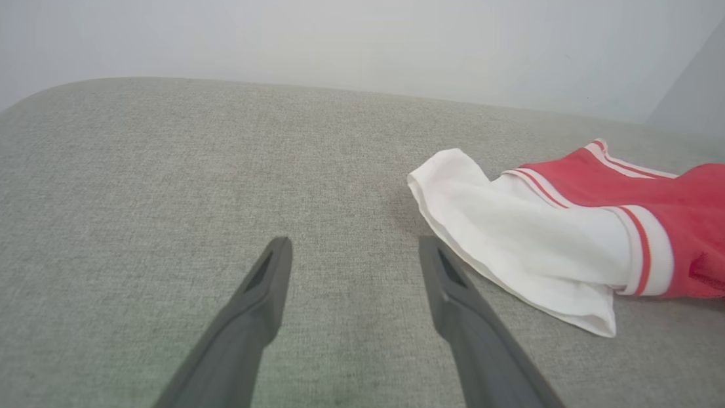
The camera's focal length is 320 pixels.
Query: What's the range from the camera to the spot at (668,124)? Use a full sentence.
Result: Looking through the camera, the spot at (668,124) is about 65.9 cm away.
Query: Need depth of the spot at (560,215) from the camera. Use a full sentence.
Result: The spot at (560,215) appears at a camera distance of 16.6 cm.
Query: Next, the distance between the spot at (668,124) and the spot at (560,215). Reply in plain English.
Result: Straight-line distance, the spot at (668,124) to the spot at (560,215): 75.5 cm.
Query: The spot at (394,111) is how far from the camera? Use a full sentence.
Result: The estimated depth of the spot at (394,111) from the camera is 31.4 cm.
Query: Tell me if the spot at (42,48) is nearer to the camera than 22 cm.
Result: no
